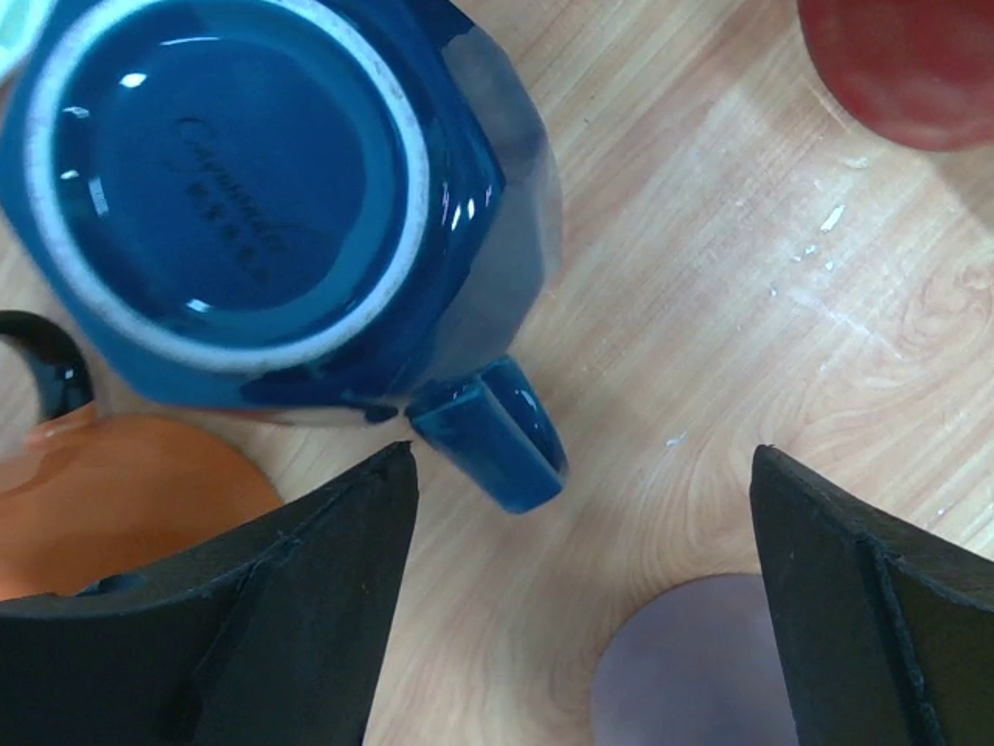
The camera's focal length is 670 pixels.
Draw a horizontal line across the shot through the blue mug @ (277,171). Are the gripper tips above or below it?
below
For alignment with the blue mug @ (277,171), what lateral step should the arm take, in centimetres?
left: 3.6
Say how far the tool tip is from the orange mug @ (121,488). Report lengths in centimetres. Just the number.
10.8
